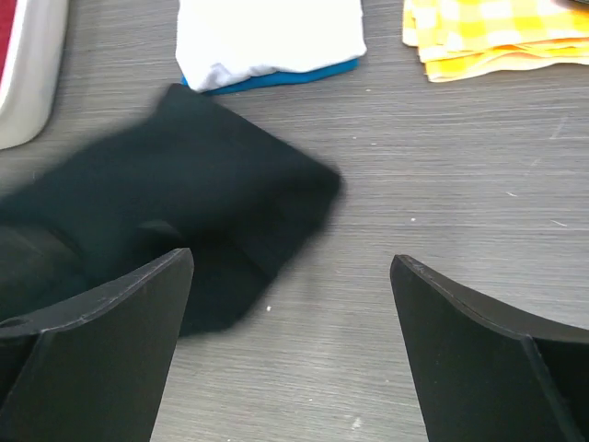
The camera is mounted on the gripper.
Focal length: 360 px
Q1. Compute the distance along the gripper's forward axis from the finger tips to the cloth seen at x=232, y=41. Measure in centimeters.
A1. 30.0

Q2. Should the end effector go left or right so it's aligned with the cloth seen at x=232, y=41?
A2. left

